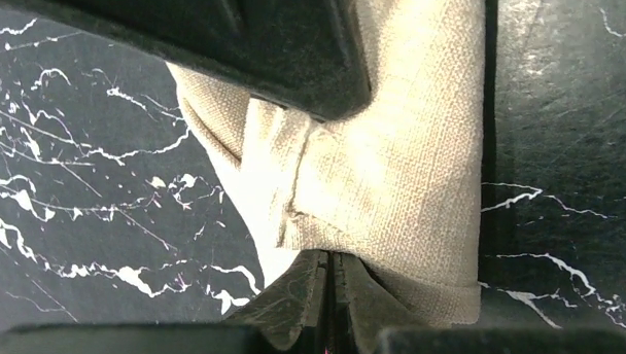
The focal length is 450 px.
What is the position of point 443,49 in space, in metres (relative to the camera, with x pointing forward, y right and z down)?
(0.106, 0.031, -0.030)

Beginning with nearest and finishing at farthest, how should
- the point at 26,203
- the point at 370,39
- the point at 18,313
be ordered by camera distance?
the point at 370,39 < the point at 26,203 < the point at 18,313

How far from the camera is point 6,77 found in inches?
10.32

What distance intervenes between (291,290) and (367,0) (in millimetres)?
72

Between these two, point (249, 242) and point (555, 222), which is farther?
point (249, 242)

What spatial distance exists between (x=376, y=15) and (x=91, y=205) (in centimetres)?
20.1

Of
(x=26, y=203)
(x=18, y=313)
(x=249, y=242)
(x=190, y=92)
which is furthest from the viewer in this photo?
(x=18, y=313)

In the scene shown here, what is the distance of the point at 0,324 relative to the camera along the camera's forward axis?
0.390 m

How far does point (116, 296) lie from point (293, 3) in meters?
0.224

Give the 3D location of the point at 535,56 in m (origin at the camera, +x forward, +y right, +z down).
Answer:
(0.107, 0.055, -0.030)

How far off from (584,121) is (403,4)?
53 millimetres

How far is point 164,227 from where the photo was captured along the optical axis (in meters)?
0.215

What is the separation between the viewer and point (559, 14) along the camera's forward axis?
102 millimetres

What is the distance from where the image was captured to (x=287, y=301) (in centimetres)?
9.0

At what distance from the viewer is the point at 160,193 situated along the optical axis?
209mm

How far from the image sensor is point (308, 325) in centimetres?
7.6

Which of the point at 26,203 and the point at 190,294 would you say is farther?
the point at 26,203

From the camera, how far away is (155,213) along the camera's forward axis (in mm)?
215

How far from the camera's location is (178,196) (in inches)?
7.95

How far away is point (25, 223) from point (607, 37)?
335 millimetres

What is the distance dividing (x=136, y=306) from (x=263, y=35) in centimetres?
20.6

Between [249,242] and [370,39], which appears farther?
[249,242]

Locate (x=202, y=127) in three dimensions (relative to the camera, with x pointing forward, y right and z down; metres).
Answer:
(0.148, -0.036, -0.016)
